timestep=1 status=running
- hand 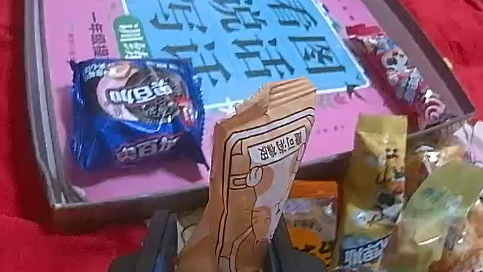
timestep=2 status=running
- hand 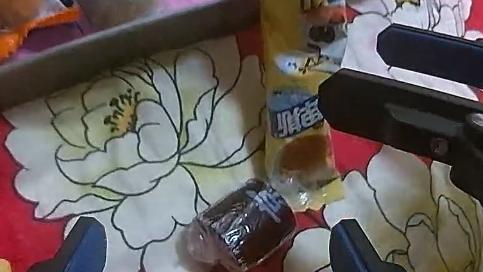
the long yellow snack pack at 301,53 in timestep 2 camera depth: 14 cm.
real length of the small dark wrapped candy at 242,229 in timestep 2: 4 cm.
